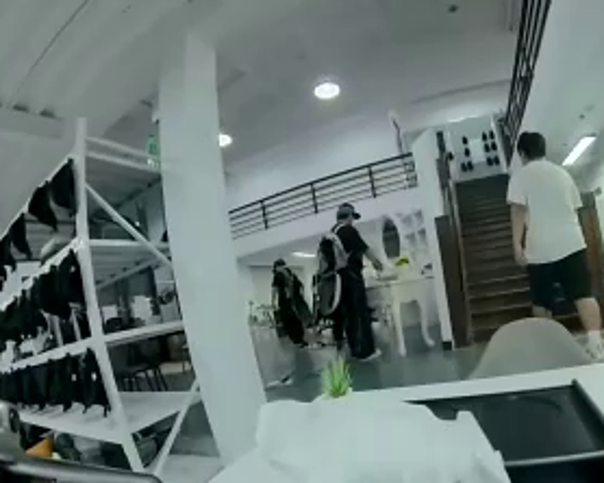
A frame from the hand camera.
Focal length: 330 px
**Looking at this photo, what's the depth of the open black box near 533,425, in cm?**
21 cm

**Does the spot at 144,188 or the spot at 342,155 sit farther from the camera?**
the spot at 342,155

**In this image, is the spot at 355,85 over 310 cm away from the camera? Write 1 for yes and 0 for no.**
1

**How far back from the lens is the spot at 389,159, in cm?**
775 cm

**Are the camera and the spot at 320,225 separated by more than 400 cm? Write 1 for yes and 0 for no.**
1

